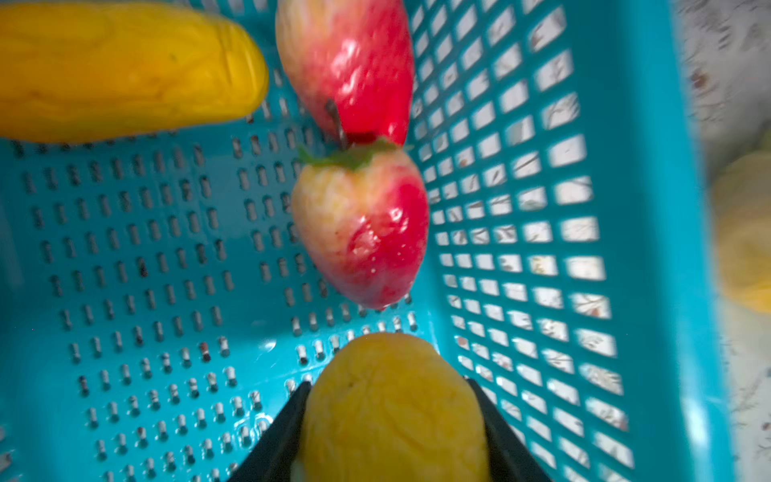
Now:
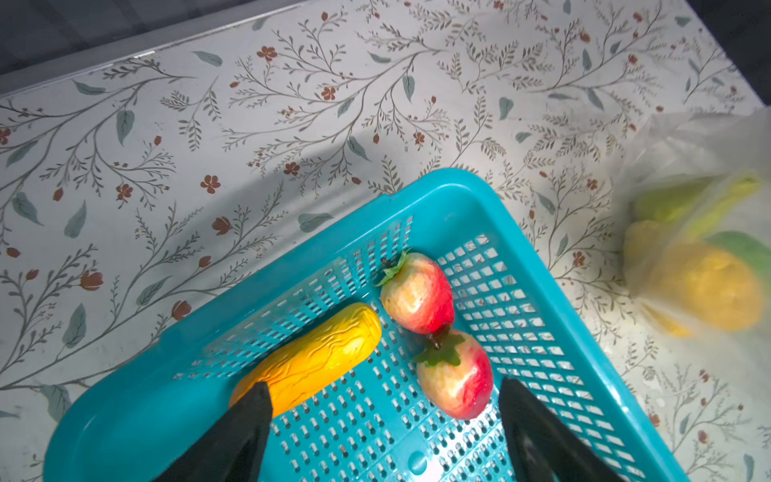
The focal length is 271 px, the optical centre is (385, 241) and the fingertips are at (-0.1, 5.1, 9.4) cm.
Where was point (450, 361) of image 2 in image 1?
[353, 167]
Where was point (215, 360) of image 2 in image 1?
out of view
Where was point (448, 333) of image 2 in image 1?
[375, 140]
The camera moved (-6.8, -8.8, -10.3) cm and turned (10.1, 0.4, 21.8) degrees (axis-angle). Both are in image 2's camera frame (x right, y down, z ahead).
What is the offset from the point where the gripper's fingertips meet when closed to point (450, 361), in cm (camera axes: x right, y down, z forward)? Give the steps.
In image 1: (353, 167)
Lens distortion: small, but non-square pixels can throw off triangulation
Estimated depth ≈ 20.6 cm
Right of the camera ≈ 4.9 cm
Down from the camera ≈ 8.5 cm
From the fingertips = (right, down, depth) - fingertips = (4.9, 8.5, 20.6) - (-0.1, 5.1, 9.4) = (5.0, 3.4, 11.2) cm
Would the fingertips close on that exact spot? no
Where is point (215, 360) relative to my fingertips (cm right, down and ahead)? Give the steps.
In image 1: out of view, so can't triangulate
Estimated depth ≈ 16.4 cm
Right of the camera ≈ -10.4 cm
Down from the camera ≈ 6.8 cm
From the fingertips = (right, down, depth) - fingertips = (-10.4, 6.8, 16.4) - (-0.1, 5.1, 9.4) = (-10.3, 1.7, 7.0) cm
Would the fingertips close on that exact spot? no
